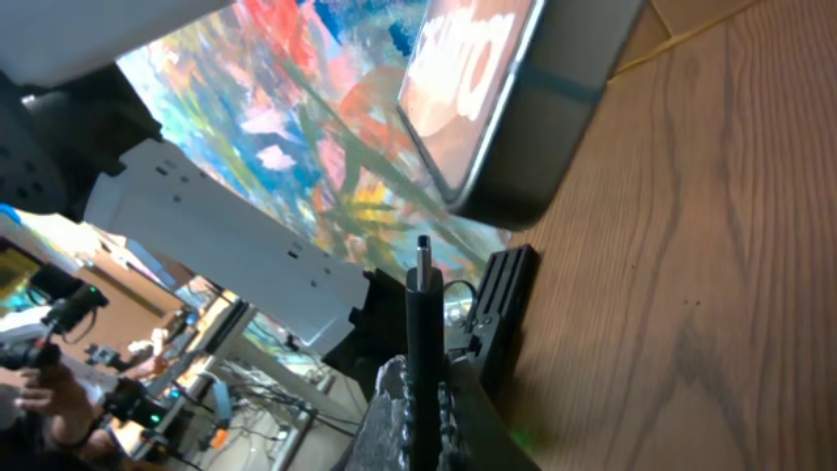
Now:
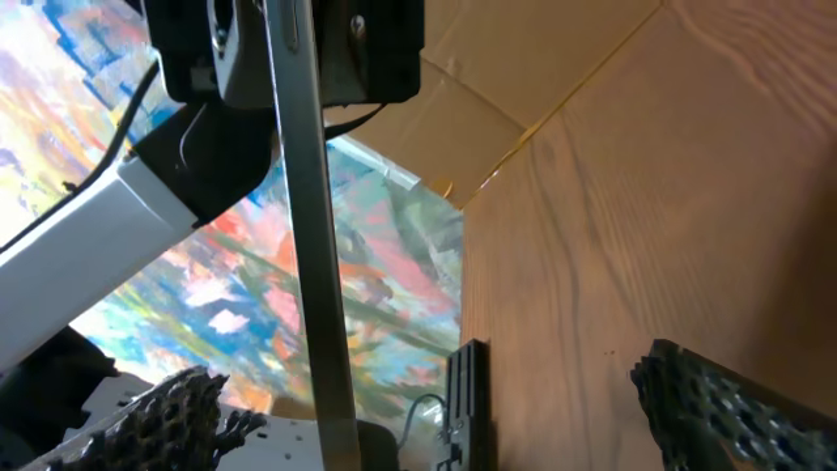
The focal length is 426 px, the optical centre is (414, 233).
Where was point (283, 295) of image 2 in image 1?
[335, 148]
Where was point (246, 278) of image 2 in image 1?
[304, 119]
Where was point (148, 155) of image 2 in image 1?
moved
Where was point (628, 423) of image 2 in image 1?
[691, 379]
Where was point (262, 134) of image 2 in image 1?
moved
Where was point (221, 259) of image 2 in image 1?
[285, 91]
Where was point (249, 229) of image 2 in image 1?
[321, 66]
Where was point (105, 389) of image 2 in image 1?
[146, 149]
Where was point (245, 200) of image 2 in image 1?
[325, 31]
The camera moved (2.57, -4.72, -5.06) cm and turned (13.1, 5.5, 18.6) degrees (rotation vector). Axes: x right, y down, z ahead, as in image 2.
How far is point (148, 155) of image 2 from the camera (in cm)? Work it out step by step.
Same point in image 1: it moved, so can't triangulate
Depth by eye ≈ 22.8 cm
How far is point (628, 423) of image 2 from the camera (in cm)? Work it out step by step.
Same point in image 1: (691, 379)
Lens distortion: small
With the camera's turn undone = (691, 379) rotated by (-13.1, -5.5, -18.6) degrees = (704, 387)
Disparity in x = 704 − 628 = 76 px
Pixels from centre = 704 − 414 = 290 px
Depth = (focal length × move right − pixels from centre × move ahead) ÷ disparity = (426 × 2.57 − 290 × (-5.06)) ÷ 76 = (1094.82 − (-1467.4)) ÷ 76 = 2562.22 ÷ 76 = 33.7 cm
